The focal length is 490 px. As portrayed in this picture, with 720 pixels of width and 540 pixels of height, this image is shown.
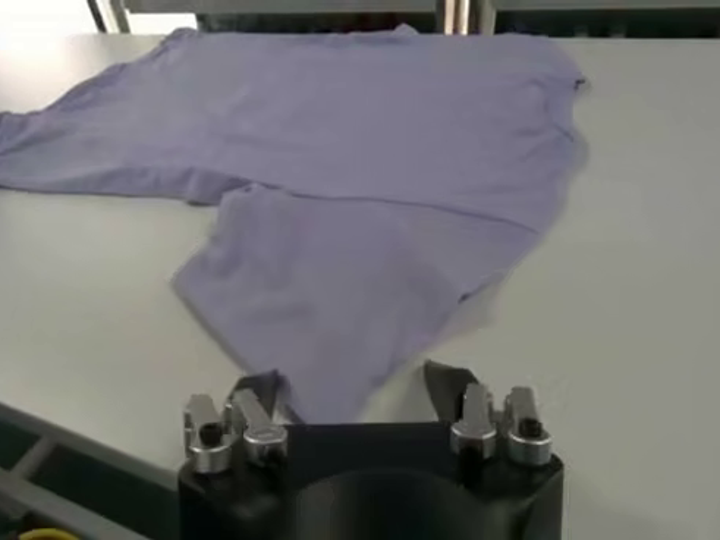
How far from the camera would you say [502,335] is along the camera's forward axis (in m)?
0.262

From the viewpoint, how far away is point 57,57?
0.717 metres

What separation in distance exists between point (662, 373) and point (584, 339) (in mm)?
37

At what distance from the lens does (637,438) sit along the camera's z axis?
0.214 metres

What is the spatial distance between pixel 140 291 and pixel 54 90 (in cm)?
46.5

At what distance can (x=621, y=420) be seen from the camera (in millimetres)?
220

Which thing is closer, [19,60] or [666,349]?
[666,349]

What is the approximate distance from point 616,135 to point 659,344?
0.718 ft

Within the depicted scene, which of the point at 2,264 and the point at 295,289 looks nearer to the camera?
the point at 295,289

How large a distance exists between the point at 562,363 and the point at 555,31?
46.39 inches

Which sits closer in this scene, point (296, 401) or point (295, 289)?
point (296, 401)

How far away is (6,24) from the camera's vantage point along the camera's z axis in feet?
7.748

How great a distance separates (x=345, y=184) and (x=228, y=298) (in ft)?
0.468

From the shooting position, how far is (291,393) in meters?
0.237

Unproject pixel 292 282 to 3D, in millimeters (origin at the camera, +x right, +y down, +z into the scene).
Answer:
(-42, 8, 300)

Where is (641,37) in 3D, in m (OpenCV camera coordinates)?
(0.637, -0.526, 1.123)

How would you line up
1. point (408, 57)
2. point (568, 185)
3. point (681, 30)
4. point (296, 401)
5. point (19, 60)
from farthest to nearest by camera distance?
point (681, 30), point (19, 60), point (408, 57), point (568, 185), point (296, 401)

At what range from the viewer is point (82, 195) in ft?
1.343

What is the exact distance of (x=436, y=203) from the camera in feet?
1.166

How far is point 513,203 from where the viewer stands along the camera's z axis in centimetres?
34.7

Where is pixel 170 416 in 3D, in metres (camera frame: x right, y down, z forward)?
(-0.096, 0.074, 0.241)

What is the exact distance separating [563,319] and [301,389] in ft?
0.478

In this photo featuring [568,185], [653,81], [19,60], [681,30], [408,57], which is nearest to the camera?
[568,185]
